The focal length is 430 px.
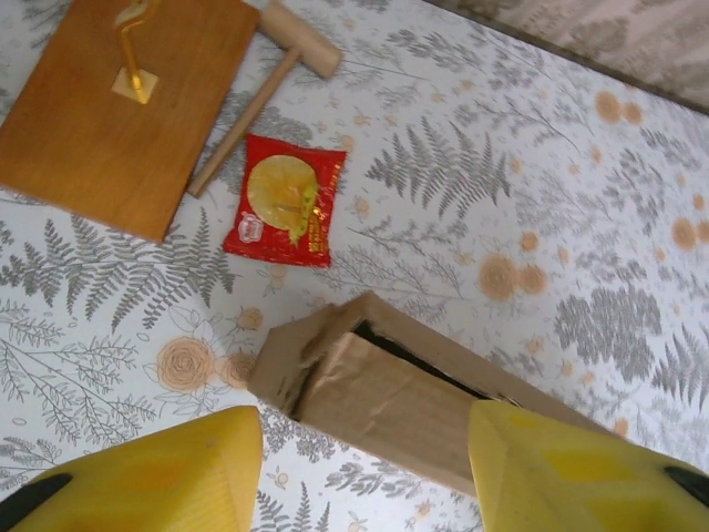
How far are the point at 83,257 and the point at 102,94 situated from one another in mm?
118

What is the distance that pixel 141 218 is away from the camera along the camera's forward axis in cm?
30.8

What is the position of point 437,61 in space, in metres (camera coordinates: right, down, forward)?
(0.079, -0.207, 0.433)

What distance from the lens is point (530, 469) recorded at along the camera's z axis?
0.063 metres

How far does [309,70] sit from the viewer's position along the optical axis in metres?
0.385

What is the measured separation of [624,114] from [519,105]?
0.513 feet

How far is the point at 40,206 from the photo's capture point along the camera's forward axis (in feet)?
0.994

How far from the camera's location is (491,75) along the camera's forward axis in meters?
0.454

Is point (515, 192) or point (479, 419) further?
point (515, 192)

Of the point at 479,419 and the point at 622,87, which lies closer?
the point at 479,419

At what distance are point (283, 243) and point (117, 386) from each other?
0.516ft

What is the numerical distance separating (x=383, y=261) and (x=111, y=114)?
0.786 feet

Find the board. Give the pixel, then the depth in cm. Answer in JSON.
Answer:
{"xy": [111, 122], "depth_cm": 30.9}

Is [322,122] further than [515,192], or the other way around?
[515,192]

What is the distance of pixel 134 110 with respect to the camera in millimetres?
315

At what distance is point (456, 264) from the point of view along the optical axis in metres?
0.411

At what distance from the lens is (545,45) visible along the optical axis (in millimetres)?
492

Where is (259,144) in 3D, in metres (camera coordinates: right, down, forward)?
(-0.080, -0.099, 0.350)

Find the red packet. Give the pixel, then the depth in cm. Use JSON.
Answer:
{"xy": [283, 200], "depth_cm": 34.5}
